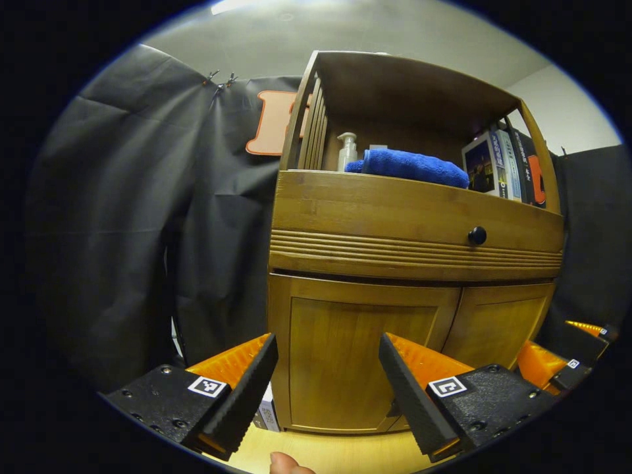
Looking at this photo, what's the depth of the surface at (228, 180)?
About 61.6 cm.
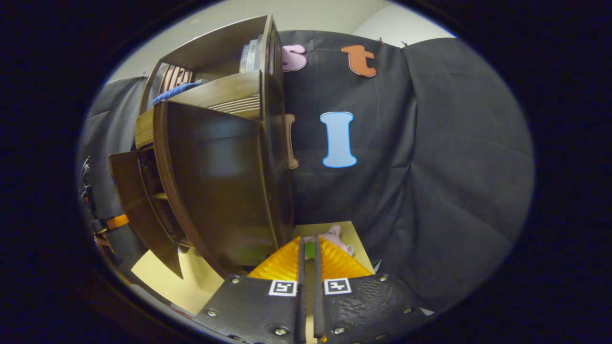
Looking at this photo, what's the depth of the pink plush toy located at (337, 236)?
About 60.8 cm.
